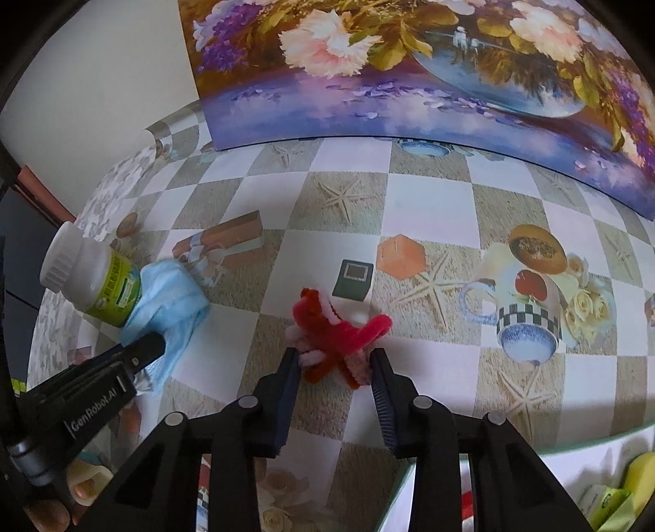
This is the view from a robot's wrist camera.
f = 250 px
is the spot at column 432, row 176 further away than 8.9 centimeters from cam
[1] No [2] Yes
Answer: 2
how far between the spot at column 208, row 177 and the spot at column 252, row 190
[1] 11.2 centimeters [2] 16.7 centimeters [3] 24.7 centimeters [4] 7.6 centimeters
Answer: 4
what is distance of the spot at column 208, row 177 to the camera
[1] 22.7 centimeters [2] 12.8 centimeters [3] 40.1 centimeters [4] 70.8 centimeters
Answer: 1
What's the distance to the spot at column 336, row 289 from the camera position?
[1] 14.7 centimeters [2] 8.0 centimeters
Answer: 1
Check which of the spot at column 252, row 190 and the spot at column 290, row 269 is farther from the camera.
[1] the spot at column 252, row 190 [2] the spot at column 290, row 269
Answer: 1
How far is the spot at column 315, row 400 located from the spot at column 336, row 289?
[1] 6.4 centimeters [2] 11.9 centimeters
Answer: 1
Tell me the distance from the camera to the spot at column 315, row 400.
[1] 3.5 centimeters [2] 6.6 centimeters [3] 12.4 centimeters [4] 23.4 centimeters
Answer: 3
